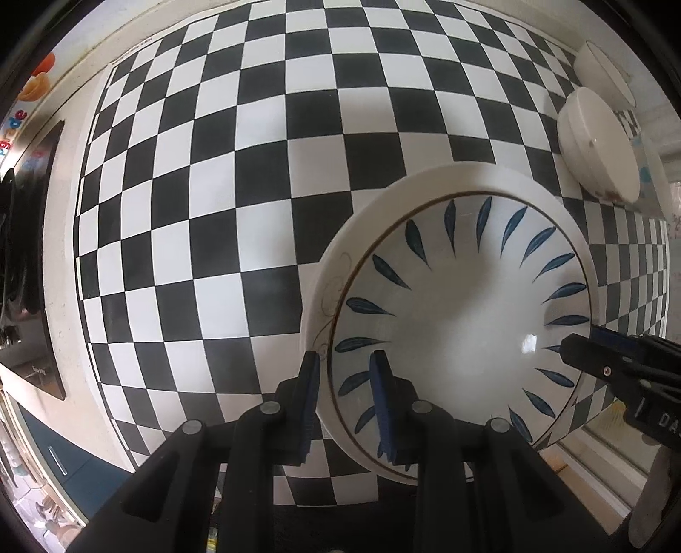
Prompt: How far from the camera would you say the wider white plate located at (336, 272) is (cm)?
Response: About 11.6 cm from the camera.

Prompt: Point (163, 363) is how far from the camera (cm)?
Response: Maybe 15.7 cm.

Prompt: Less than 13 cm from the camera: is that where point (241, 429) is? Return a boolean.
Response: True

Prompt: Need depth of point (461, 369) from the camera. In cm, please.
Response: The camera is 14.8 cm from point (461, 369).

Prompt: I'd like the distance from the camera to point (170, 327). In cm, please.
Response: Maybe 15.5 cm.

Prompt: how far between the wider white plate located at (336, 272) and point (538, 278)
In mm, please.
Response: Roughly 126 mm in a straight line.

